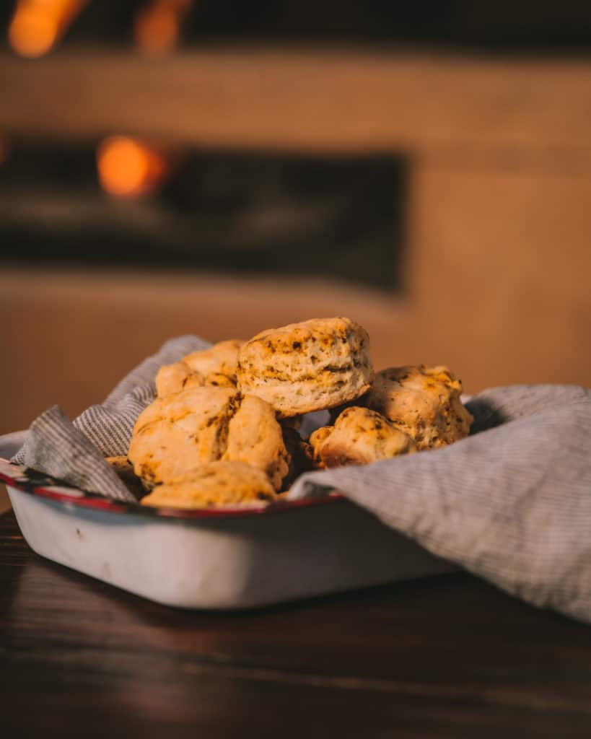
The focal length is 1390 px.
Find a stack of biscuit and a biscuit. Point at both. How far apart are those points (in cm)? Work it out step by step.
Stack of biscuit: pixel (266, 406), depth ≈ 66.3 cm
Biscuit: pixel (206, 434), depth ≈ 65.0 cm
Difference in the image plane ≈ 3.0 cm
Depth difference = 66.3 - 65.0 = 1.3 cm
Total distance = √(difference in the image plane² + depth difference²) = √(3.0² + 1.3²) = 3.3 cm
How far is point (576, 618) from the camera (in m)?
0.60
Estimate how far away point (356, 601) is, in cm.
61.3
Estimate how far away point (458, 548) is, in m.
0.60
